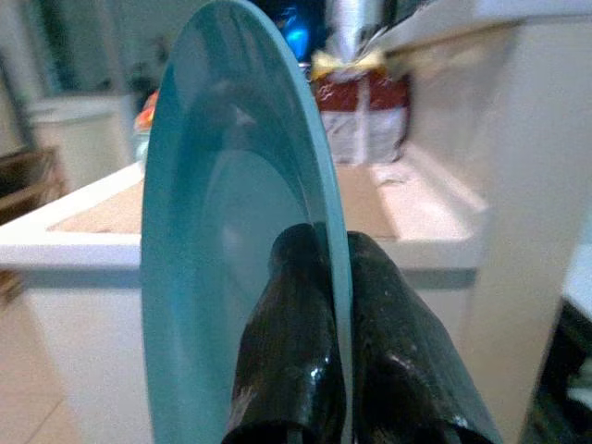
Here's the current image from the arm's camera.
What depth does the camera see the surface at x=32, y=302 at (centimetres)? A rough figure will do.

44 cm

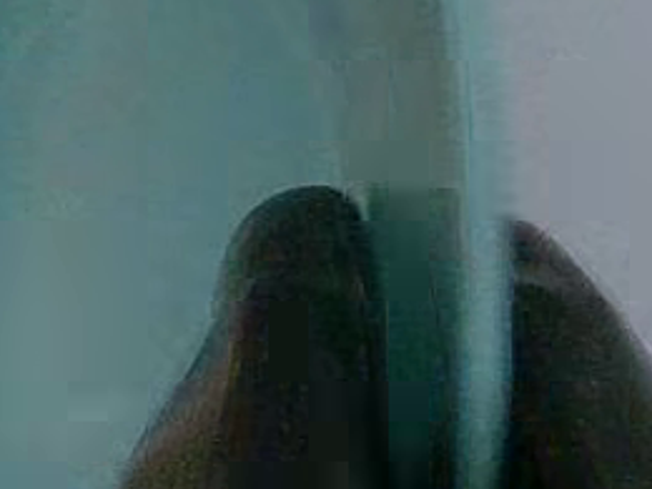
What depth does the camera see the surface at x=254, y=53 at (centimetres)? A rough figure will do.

12 cm

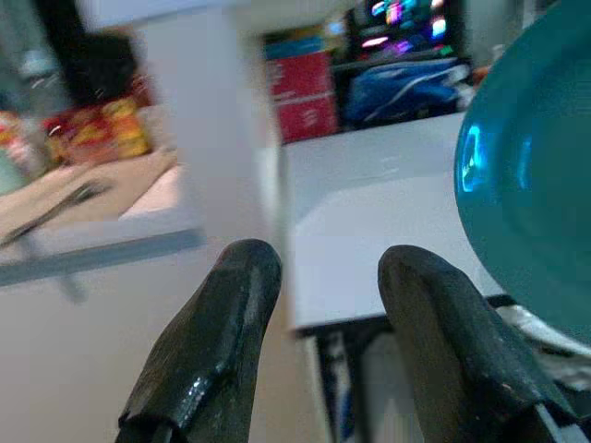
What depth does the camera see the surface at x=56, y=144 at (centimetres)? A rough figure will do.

83 cm

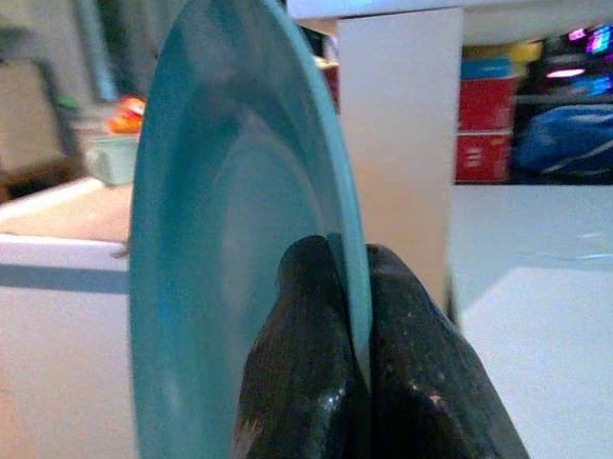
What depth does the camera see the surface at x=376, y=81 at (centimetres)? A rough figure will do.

32 cm

